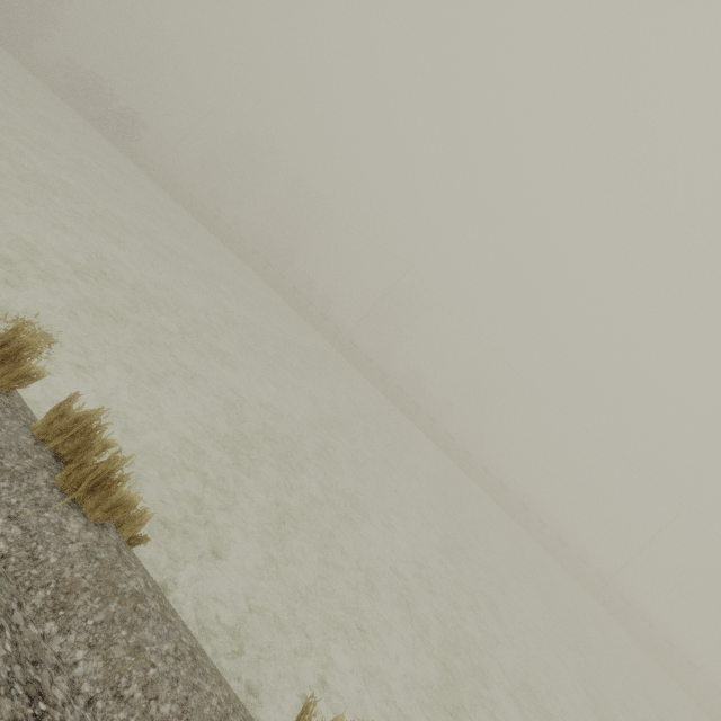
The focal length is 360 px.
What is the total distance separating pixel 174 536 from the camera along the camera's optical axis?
4672 millimetres

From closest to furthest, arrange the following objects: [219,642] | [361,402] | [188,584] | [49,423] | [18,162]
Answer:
[49,423] < [219,642] < [188,584] < [18,162] < [361,402]

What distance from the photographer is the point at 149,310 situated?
32.2 feet

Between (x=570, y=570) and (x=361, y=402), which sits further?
(x=570, y=570)

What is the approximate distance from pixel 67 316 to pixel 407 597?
890cm

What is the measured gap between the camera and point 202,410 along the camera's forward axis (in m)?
7.68

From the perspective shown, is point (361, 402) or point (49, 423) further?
point (361, 402)

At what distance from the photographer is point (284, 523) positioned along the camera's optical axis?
665 cm

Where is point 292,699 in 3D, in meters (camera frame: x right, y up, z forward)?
(-0.78, -3.86, 4.11)

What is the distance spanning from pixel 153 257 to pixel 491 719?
16758 mm

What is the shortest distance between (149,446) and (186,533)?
159 cm

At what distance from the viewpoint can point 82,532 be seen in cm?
269

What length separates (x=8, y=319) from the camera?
5598 millimetres

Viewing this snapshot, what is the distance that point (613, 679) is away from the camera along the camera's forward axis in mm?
13523

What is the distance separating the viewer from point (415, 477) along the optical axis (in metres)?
16.4

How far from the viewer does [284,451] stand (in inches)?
356

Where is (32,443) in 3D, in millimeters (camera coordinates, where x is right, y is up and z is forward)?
(-2724, -687, 2990)

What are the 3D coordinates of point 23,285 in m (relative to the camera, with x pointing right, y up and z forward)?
(-6.14, 1.36, 6.56)

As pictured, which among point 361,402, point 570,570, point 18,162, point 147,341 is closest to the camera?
point 147,341
